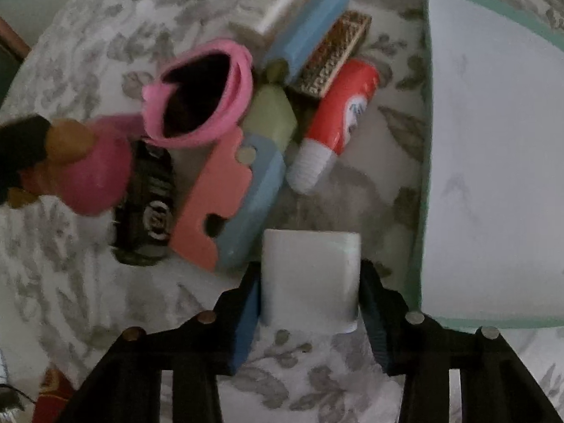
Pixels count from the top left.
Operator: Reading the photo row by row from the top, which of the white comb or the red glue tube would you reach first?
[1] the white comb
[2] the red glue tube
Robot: [1] the white comb
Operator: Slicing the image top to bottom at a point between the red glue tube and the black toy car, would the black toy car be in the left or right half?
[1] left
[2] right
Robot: [1] left
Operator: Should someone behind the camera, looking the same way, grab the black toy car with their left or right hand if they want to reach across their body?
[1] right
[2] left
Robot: [1] right
